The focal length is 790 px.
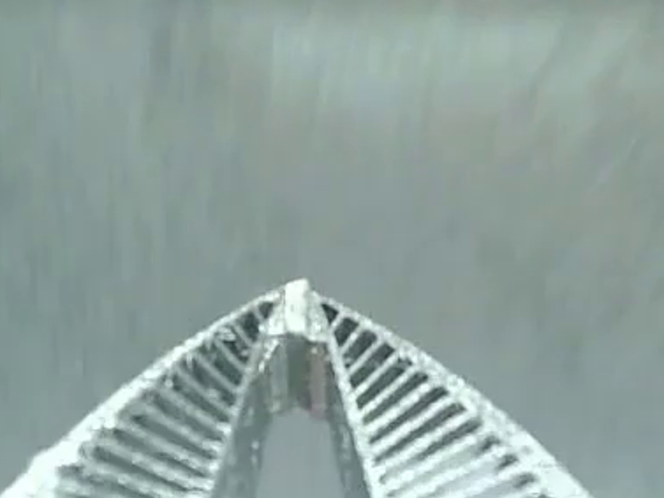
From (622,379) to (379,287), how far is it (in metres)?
0.053

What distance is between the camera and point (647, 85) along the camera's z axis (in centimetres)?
16.8

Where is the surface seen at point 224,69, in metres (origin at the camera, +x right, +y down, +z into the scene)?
(-0.025, -0.042, 0.184)

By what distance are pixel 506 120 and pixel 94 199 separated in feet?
0.310

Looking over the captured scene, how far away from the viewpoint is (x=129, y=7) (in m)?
0.190

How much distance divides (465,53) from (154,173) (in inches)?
2.98

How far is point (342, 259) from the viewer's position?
173 millimetres

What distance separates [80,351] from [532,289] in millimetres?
99

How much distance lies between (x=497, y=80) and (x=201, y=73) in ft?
0.224

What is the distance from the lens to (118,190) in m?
0.184

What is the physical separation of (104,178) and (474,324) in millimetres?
90

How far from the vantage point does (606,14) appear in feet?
0.563

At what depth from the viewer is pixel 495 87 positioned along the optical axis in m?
0.173

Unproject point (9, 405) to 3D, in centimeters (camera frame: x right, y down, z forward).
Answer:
(-6.9, 3.3, 18.0)

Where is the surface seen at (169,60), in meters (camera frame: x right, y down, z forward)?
(-0.038, -0.044, 0.187)

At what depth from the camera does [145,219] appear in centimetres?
18.2

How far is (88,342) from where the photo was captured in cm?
18.0

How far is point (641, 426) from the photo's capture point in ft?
0.519
